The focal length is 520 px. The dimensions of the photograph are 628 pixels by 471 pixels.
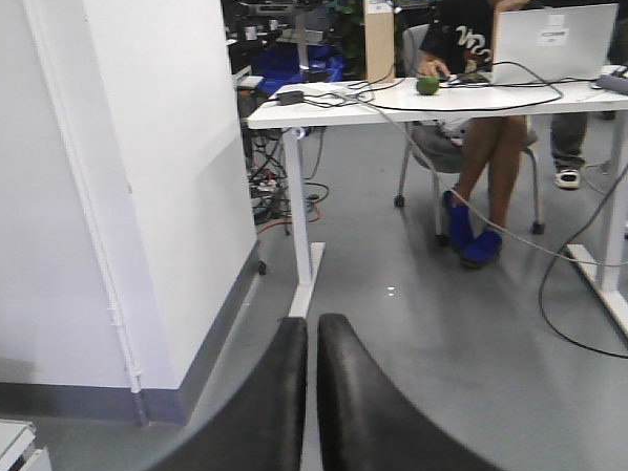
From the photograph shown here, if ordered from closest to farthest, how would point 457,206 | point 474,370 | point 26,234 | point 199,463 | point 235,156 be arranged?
point 199,463 < point 26,234 < point 474,370 < point 235,156 < point 457,206

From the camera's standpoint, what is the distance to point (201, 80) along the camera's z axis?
1.56 metres

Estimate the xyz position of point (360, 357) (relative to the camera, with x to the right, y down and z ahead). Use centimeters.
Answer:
(0.9, 2.3, 9.7)

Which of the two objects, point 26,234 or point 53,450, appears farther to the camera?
point 53,450

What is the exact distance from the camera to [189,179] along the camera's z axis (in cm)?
147.1

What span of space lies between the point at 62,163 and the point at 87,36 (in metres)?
0.29

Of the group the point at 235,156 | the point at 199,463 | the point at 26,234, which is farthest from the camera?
the point at 235,156

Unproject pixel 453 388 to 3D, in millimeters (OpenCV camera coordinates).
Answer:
(387, 427, 1458)

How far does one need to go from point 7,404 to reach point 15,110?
0.88 metres

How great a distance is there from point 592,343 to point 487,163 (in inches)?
30.20

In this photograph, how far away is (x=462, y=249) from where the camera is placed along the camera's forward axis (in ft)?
6.76

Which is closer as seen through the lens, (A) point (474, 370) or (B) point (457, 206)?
(A) point (474, 370)

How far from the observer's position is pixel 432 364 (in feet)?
5.10

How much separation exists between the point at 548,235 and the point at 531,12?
1067 mm

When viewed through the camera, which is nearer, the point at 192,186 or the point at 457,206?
the point at 192,186

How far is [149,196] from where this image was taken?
123.1cm

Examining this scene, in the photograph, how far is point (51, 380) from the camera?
1.44 metres

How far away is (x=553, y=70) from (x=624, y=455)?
106.0cm

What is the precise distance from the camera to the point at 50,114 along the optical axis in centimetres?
110.1

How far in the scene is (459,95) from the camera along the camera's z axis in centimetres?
151.5

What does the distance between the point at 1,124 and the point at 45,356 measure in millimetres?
632

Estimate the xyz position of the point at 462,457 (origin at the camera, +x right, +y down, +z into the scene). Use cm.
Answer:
(1.9, 2.8, 6.7)

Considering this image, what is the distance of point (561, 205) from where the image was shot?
2.51 meters
